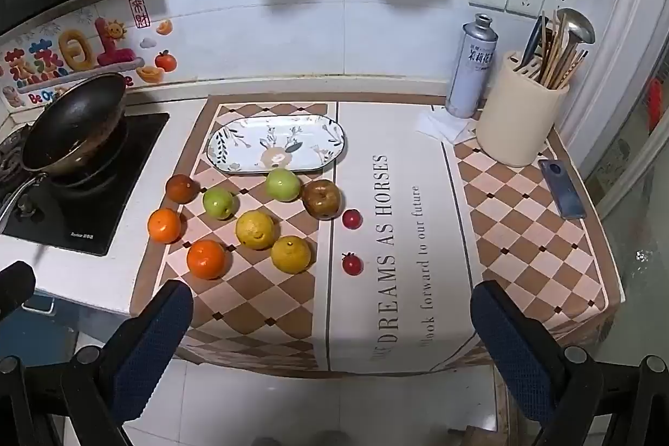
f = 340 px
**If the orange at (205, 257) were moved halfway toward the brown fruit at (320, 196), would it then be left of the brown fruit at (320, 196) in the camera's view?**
Yes.

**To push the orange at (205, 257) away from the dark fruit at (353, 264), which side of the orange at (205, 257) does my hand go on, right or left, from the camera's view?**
Right.

